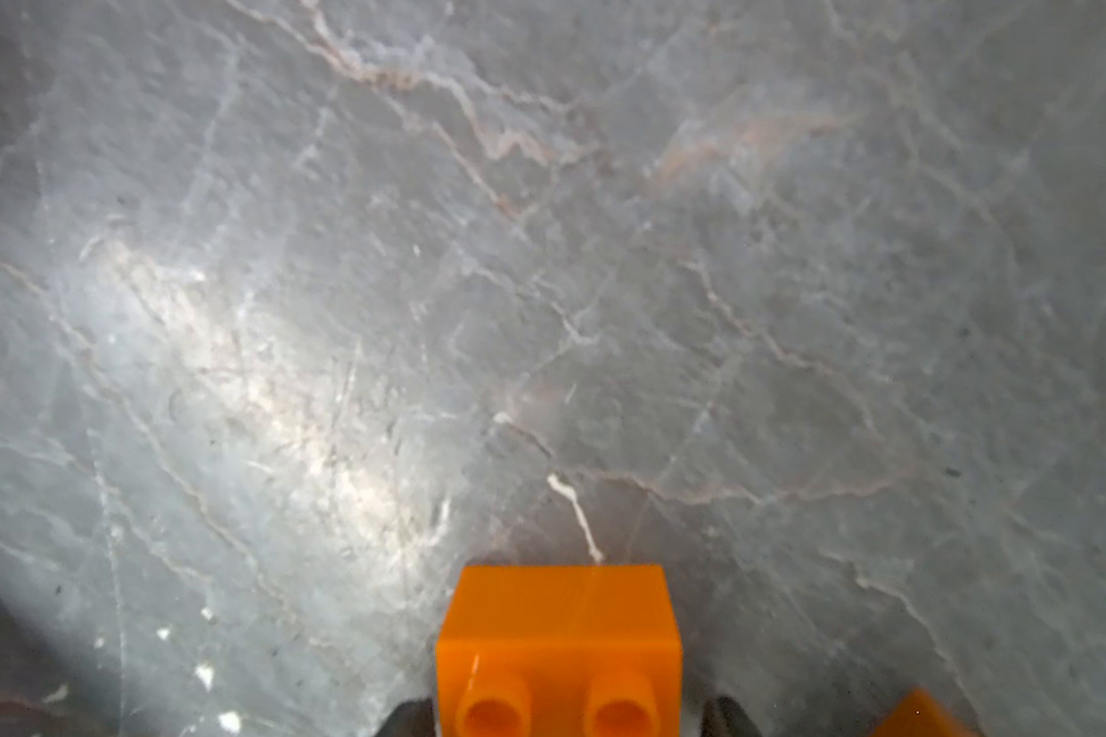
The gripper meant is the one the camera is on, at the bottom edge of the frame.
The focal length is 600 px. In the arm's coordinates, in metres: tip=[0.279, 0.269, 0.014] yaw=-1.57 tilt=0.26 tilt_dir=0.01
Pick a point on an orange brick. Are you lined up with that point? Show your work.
Orange brick: pixel (558, 616)
Where the gripper would land: (568, 730)
Offset right in the image ≈ -0.001 m
Offset up in the image ≈ 0.024 m
Image right, in the arm's axes = (cos(yaw), sin(yaw)) = (cos(-1.57), sin(-1.57)) = (0.001, -1.000)
Image up, in the arm's axes = (-sin(yaw), cos(yaw)) = (1.000, 0.001)
Move = offset right × image right + offset up × image up = -0.001 × (0.001, -1.000) + 0.024 × (1.000, 0.001) = (0.024, 0.001) m
New position = tip + move = (0.279, 0.269) + (0.024, 0.001) = (0.303, 0.270) m
Distance to move = √(0.024² + 0.001²) = 0.024 m
Lined up (within 0.02 m)? 0.024 ≥ 0.02, so no
